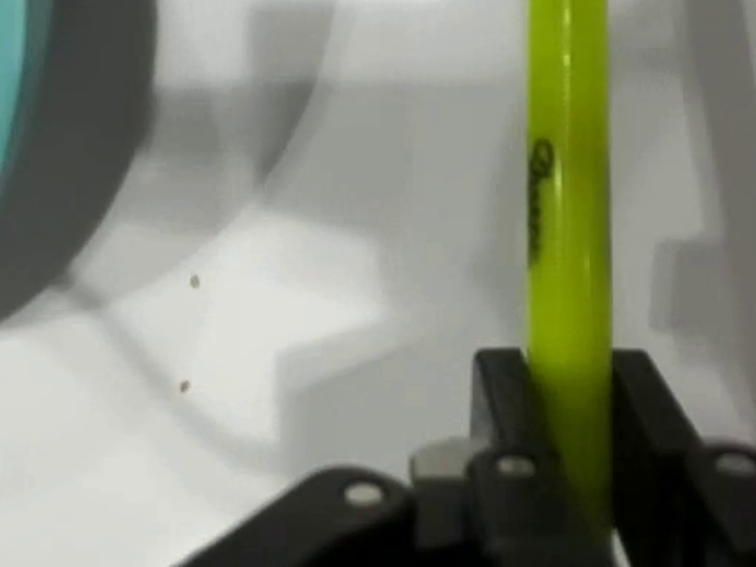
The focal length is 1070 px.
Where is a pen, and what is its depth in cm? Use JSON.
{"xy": [569, 69], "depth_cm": 15.4}
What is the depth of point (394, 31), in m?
0.218
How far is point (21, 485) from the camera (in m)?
0.259
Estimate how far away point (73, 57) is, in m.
0.221
